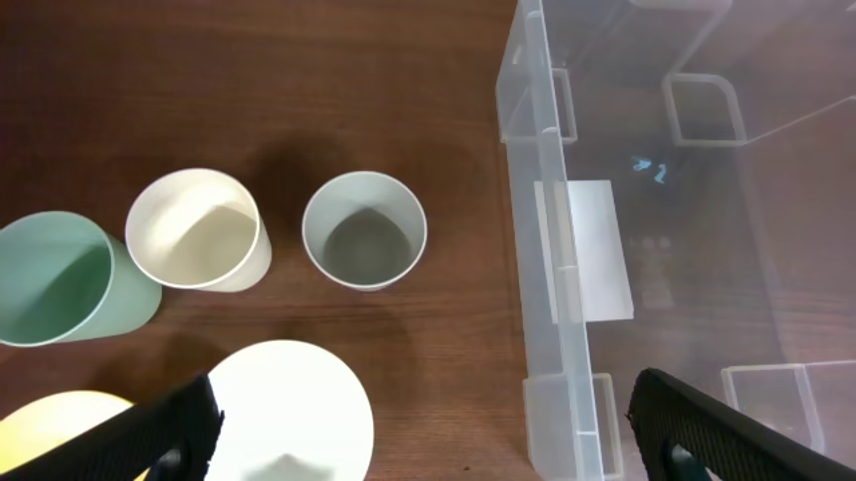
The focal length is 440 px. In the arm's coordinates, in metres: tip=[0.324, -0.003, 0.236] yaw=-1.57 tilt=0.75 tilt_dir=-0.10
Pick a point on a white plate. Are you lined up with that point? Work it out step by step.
White plate: pixel (289, 393)
Spot straight below the gripper: (396, 378)
Gap right in the image ≈ -0.076 m
Gap up in the image ≈ -0.011 m
Image right, in the arm's axes = (cos(yaw), sin(yaw)) = (cos(-1.57), sin(-1.57)) = (0.001, -1.000)
Image up, in the arm's axes = (-sin(yaw), cos(yaw)) = (1.000, 0.001)
Move = gap right × image right + gap up × image up = -0.076 × (0.001, -1.000) + (-0.011) × (1.000, 0.001) = (-0.011, 0.076) m
Goal = tip + move = (0.324, -0.003) + (-0.011, 0.076) = (0.313, 0.073) m
Distance to move = √((-0.011)² + 0.076²) = 0.077 m
Lined up (within 0.02 m)? 0.077 ≥ 0.02, so no
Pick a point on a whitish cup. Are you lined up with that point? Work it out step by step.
Whitish cup: pixel (197, 241)
Spot straight below the gripper: (396, 378)
Gap right in the image ≈ -0.153 m
Gap up in the image ≈ 0.098 m
Image right, in the arm's axes = (cos(yaw), sin(yaw)) = (cos(-1.57), sin(-1.57)) = (0.001, -1.000)
Image up, in the arm's axes = (-sin(yaw), cos(yaw)) = (1.000, 0.001)
Move = gap right × image right + gap up × image up = -0.153 × (0.001, -1.000) + 0.098 × (1.000, 0.001) = (0.098, 0.153) m
Goal = tip + move = (0.324, -0.003) + (0.098, 0.153) = (0.422, 0.150) m
Distance to move = √(0.098² + 0.153²) = 0.182 m
Lined up (within 0.02 m)? 0.182 ≥ 0.02, so no
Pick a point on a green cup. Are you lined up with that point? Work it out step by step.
Green cup: pixel (78, 295)
Spot straight below the gripper: (396, 378)
Gap right in the image ≈ -0.231 m
Gap up in the image ≈ 0.055 m
Image right, in the arm's axes = (cos(yaw), sin(yaw)) = (cos(-1.57), sin(-1.57)) = (0.001, -1.000)
Image up, in the arm's axes = (-sin(yaw), cos(yaw)) = (1.000, 0.001)
Move = gap right × image right + gap up × image up = -0.231 × (0.001, -1.000) + 0.055 × (1.000, 0.001) = (0.055, 0.231) m
Goal = tip + move = (0.324, -0.003) + (0.055, 0.231) = (0.379, 0.228) m
Distance to move = √(0.055² + 0.231²) = 0.237 m
Lined up (within 0.02 m)? 0.237 ≥ 0.02, so no
